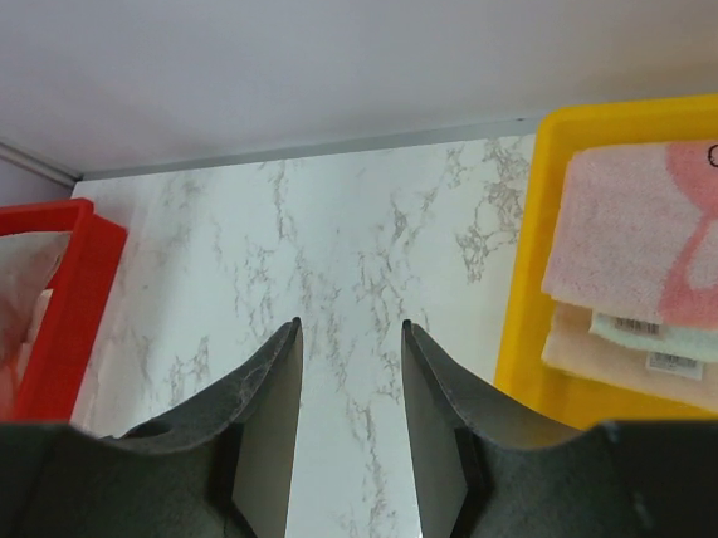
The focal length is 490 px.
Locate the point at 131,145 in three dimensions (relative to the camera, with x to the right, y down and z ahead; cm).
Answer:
(-32.4, -17.6, 69.4)

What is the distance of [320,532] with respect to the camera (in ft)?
1.356

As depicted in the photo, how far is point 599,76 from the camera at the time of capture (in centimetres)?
37.4

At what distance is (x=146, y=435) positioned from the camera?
0.070 metres

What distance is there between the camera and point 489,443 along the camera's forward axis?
6.2 cm

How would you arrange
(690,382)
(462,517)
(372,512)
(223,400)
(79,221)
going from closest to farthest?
(462,517) → (223,400) → (690,382) → (372,512) → (79,221)

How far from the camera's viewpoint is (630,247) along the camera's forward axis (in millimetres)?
307

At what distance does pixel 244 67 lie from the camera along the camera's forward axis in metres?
0.452

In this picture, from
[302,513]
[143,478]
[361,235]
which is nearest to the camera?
[143,478]

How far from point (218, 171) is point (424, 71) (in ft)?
1.110

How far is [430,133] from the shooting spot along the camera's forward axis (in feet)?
1.599

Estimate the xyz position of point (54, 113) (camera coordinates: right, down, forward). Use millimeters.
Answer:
(-401, -205, 639)

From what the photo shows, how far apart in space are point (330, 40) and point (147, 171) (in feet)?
1.507

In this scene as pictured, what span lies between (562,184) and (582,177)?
0.058 feet

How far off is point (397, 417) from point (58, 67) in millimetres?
501

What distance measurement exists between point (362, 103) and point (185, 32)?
16.9 cm

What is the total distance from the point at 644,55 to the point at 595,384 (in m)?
0.235

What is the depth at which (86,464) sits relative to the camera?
3.8 centimetres

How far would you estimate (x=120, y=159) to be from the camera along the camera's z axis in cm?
75.5

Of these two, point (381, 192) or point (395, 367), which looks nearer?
point (395, 367)

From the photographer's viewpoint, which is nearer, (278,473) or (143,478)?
(143,478)

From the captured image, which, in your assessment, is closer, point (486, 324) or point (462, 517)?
point (462, 517)

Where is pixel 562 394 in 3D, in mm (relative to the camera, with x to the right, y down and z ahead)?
(145, 89, 349)
